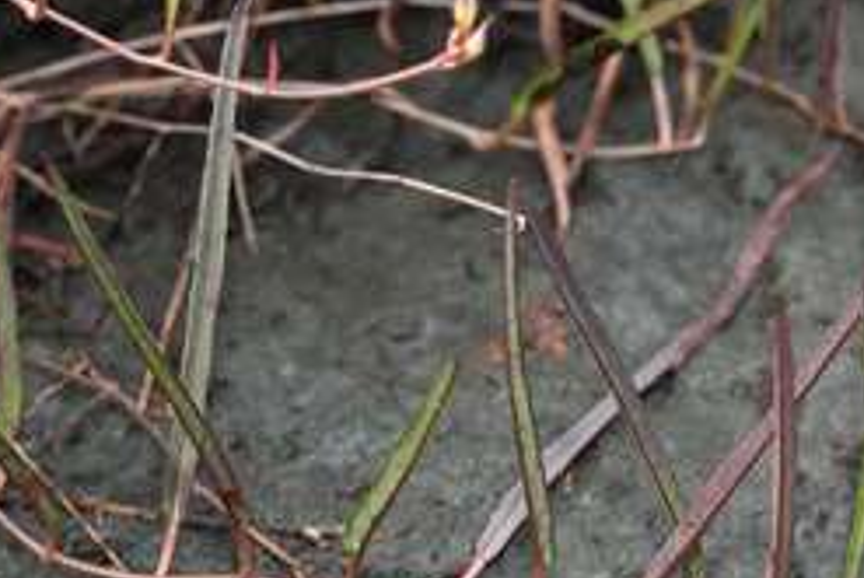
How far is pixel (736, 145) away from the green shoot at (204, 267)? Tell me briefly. 80 millimeters or so.
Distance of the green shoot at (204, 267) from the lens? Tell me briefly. Estimated at 379 millimeters.
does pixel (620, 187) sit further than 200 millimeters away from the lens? yes
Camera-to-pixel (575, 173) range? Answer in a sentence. Pixel (575, 173) sits about 426 millimeters away.
